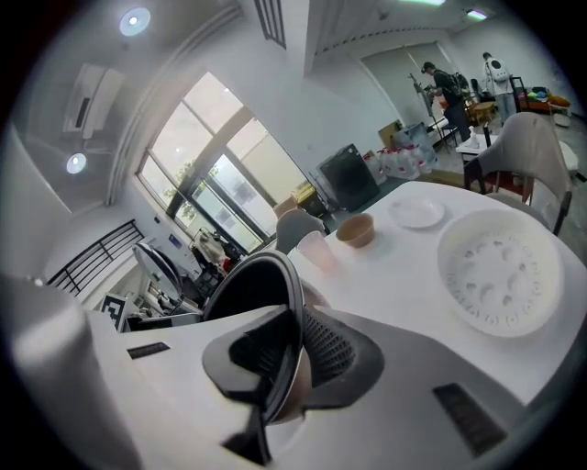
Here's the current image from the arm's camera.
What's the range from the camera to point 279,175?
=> Along the camera's viewing axis, point 279,175 is 326 cm out.
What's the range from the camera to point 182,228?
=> Along the camera's viewing axis, point 182,228 is 402 cm out.
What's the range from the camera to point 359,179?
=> Along the camera's viewing axis, point 359,179 is 204 cm out.
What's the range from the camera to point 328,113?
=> Along the camera's viewing axis, point 328,113 is 229 cm out.
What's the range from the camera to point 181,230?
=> Along the camera's viewing axis, point 181,230 is 394 cm out.
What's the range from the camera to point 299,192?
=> Along the camera's viewing axis, point 299,192 is 343 cm out.
